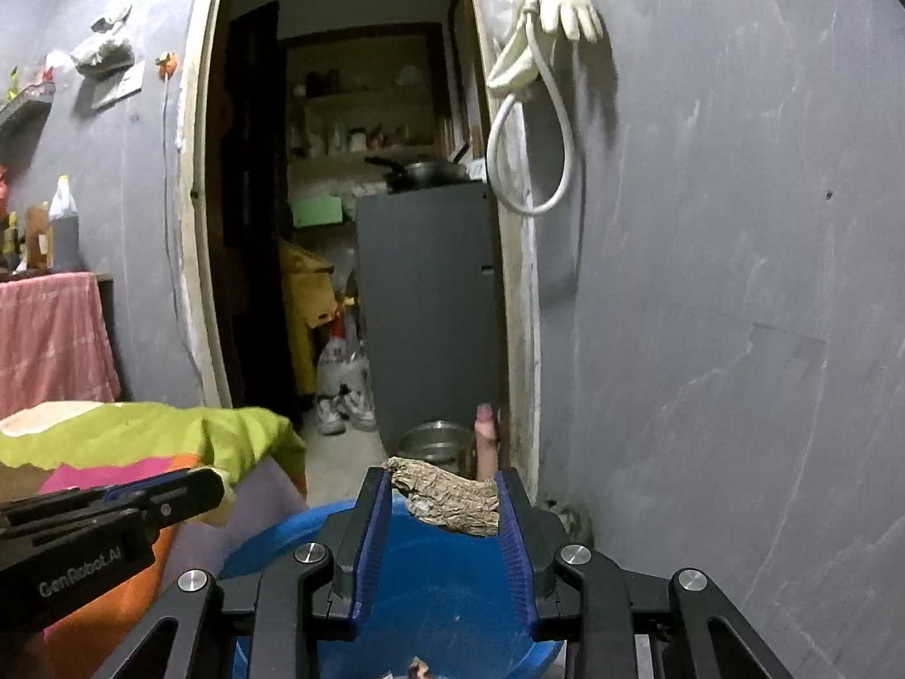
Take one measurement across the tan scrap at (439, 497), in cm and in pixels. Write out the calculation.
Physical span ≈ 1.7 cm
Edge pixels: (432, 525), (447, 472)
Span in pixels = √((447 − 432)² + (525 − 472)²) = 55 px
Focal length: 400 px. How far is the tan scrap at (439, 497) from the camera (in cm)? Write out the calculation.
Distance = focal length × physical span ÷ span in pixels = 400 × 1.7 ÷ 55 = 12.4 cm
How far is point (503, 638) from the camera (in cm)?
33.6
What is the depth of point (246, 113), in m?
1.30
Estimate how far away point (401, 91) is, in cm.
170.9
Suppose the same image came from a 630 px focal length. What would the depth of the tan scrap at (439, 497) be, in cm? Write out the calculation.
Distance = focal length × physical span ÷ span in pixels = 630 × 1.7 ÷ 55 = 19.5 cm
